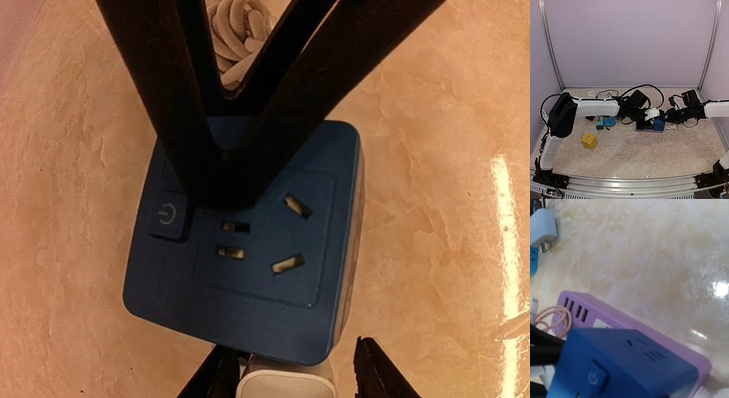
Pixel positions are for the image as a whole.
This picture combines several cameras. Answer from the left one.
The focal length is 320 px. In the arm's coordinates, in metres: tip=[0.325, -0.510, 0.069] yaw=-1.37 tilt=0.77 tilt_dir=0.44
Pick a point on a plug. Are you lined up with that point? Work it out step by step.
Plug: pixel (284, 389)
Where the gripper would land if it went straight down: (296, 352)
Gap right in the image: about 0.002 m
Gap up in the image: about -0.006 m
Image right, in the arm's axes = (cos(yaw), sin(yaw)) = (cos(-1.37), sin(-1.37)) = (0.199, -0.980)
Image up, in the arm's axes = (-sin(yaw), cos(yaw)) = (0.980, 0.199)
Move = gap right * image right + gap up * image up = 0.002 * (0.199, -0.980) + (-0.006) * (0.980, 0.199) = (-0.005, -0.003) m
New position = tip + move = (0.325, -0.510) + (-0.005, -0.003) = (0.320, -0.513) m
Length of the move = sqrt((-0.005)^2 + (-0.003)^2) = 0.006 m
Lined up (within 0.02 m)? 0.006 < 0.02, so yes
